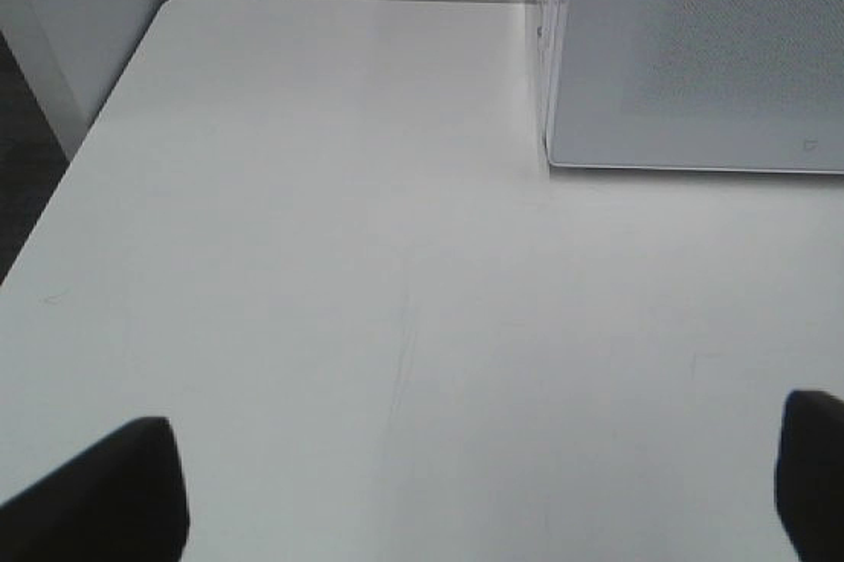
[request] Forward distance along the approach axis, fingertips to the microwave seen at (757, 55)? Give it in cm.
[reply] Around 38.4 cm.
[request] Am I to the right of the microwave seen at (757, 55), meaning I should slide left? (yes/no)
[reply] No.
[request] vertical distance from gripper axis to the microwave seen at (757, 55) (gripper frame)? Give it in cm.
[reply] Up by 3.2 cm.
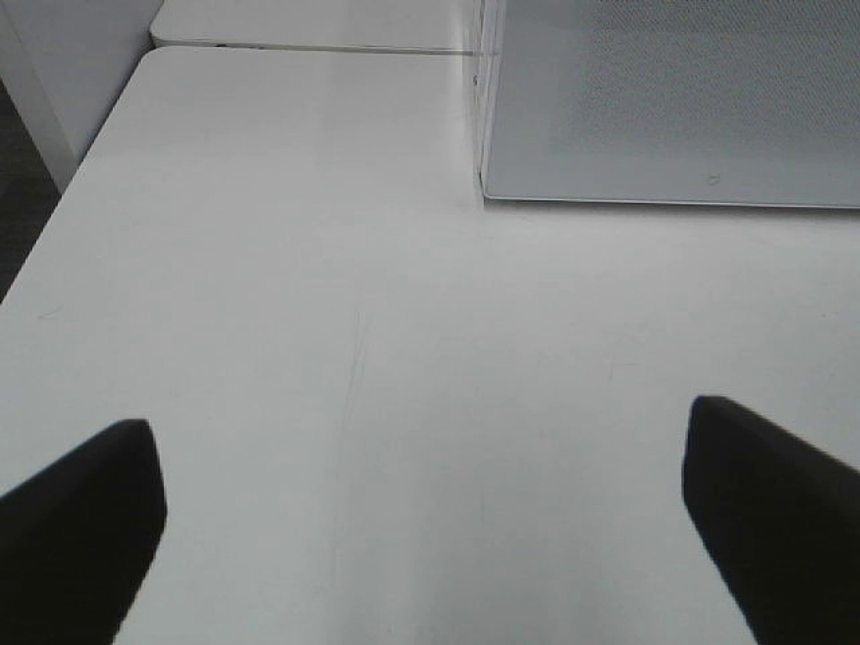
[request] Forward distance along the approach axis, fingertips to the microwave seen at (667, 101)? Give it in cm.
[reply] Around 38.4 cm.
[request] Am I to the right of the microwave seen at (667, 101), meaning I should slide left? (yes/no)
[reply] No.
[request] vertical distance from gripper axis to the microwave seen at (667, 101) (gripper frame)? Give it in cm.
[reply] Up by 3.2 cm.
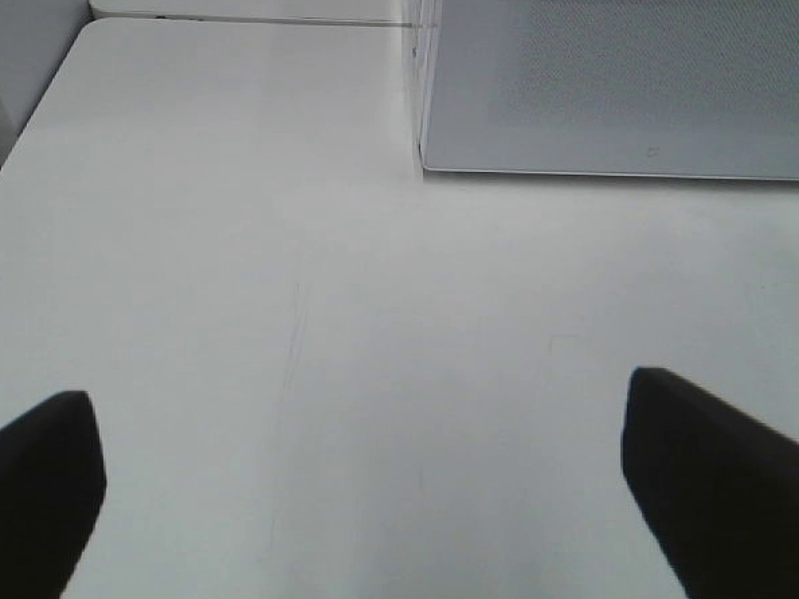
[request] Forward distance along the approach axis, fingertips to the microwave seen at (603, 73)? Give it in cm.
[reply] Around 38.4 cm.
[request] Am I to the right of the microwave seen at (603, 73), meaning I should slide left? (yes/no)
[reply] No.
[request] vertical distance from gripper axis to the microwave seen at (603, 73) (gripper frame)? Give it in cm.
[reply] Up by 3.2 cm.
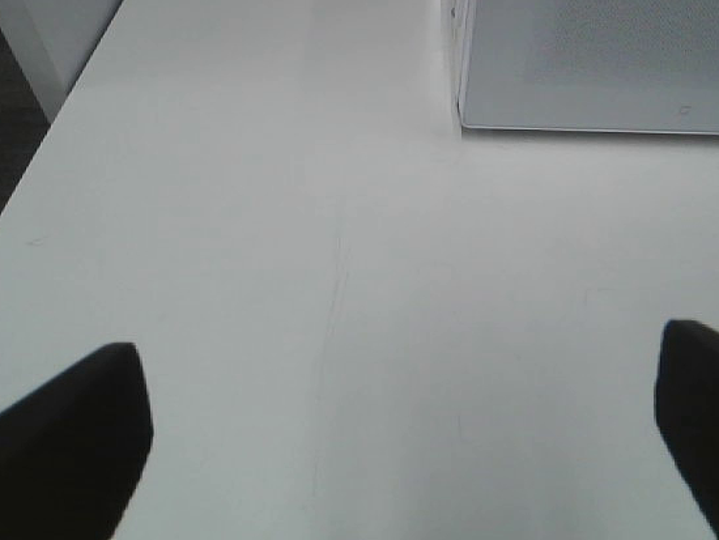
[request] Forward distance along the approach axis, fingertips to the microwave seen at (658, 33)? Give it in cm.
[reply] Around 38.3 cm.
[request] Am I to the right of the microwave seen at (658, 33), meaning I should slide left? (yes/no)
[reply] No.
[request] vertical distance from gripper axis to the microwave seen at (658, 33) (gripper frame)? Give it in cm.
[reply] Up by 3.2 cm.
